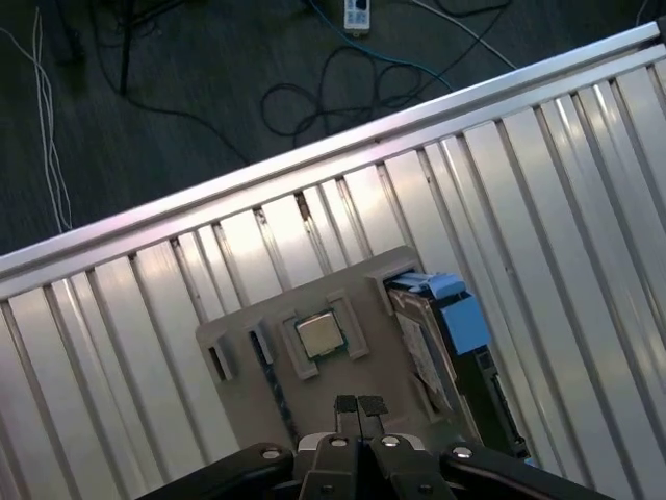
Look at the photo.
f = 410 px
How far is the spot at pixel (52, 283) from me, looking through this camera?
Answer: As far as I can tell, the spot at pixel (52, 283) is 36.5 centimeters from the camera.
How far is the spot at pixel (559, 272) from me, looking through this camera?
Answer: As far as I can tell, the spot at pixel (559, 272) is 38.6 centimeters from the camera.
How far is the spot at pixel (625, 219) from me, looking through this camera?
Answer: As far as I can tell, the spot at pixel (625, 219) is 38.9 centimeters from the camera.
